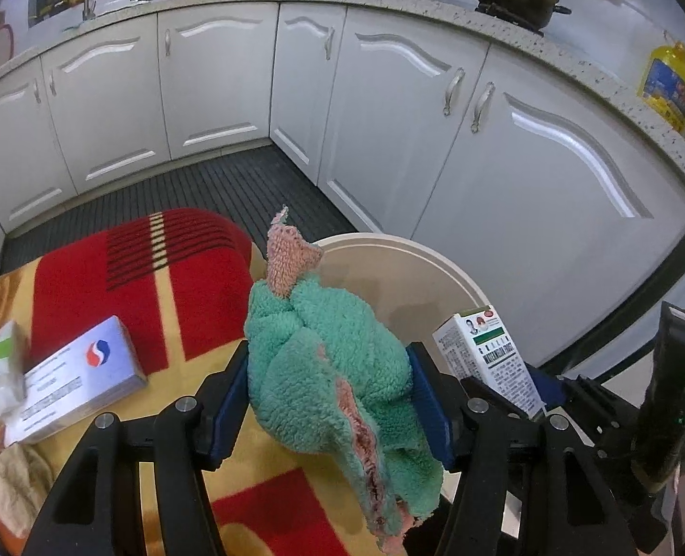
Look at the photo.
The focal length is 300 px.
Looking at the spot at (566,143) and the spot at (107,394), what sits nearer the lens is the spot at (107,394).
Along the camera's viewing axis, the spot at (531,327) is 20.3 inches out.
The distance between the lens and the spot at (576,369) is 15.5 inches.
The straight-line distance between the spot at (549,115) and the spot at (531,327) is 16.1 inches.
